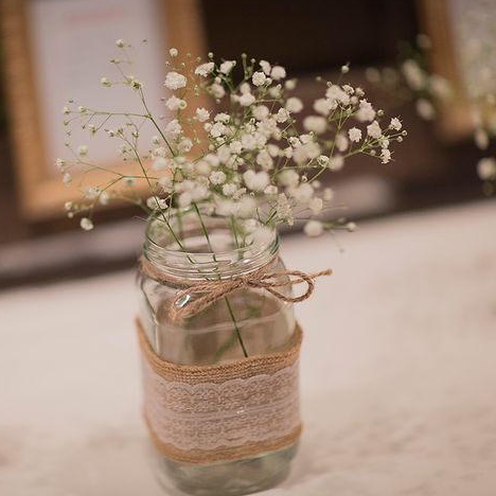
Estimate depth: the white flower cluster at x=244, y=144. Give it in centimeters. Tell me briefly. 60.1cm from the camera.
How far apart are the jute twine knot at x=227, y=286 and the white lace trim at x=223, y=409 in real space, point to point? Give it in centimeters. Tell me briefly. Best guess: 6.7cm.
Is the camera more than 36cm away from the white lace trim? yes
What's nearer the camera in this picture, the spot at pixel x=37, y=389 or the jute twine knot? Tell me briefly. Going with the jute twine knot.
